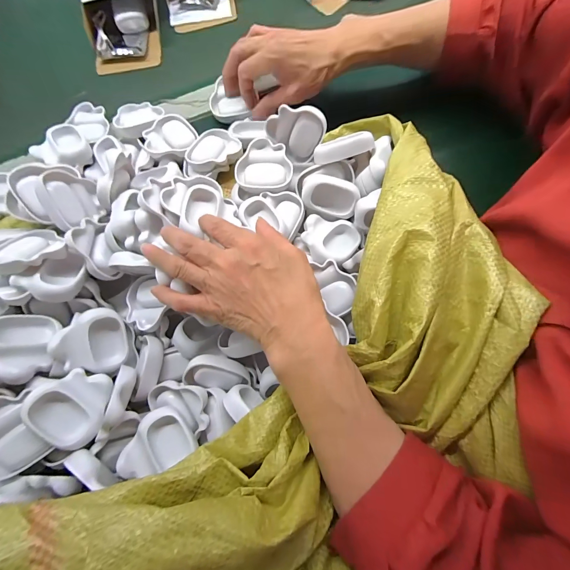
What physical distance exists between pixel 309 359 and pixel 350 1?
1.687ft

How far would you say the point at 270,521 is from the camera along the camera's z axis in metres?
0.194

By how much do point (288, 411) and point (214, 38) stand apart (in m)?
0.516

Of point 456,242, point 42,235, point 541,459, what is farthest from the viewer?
point 42,235

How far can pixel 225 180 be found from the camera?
371 millimetres

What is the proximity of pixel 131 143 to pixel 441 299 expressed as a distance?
15.80 inches

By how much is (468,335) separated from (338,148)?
211 millimetres

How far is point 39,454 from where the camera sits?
0.830 ft

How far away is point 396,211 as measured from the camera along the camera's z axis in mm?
254

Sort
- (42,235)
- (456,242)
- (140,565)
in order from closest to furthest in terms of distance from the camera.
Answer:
(140,565) → (456,242) → (42,235)

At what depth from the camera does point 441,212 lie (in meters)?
0.238

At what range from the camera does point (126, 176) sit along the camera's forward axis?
35.4 cm

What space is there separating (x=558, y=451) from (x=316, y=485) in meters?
0.155

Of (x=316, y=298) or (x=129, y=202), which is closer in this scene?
(x=316, y=298)

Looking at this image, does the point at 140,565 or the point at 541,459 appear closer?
the point at 140,565

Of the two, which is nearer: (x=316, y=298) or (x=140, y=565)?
(x=140, y=565)

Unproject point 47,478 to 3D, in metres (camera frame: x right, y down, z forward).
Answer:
(-0.194, 0.157, 0.249)

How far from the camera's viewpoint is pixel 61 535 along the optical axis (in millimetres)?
152

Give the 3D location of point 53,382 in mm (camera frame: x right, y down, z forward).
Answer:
(-196, 83, 258)

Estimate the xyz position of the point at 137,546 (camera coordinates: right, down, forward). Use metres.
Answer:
(-0.076, 0.135, 0.158)

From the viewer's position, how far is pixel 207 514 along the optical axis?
0.582ft

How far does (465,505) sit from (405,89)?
1.457ft

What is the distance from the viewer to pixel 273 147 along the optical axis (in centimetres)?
34.8
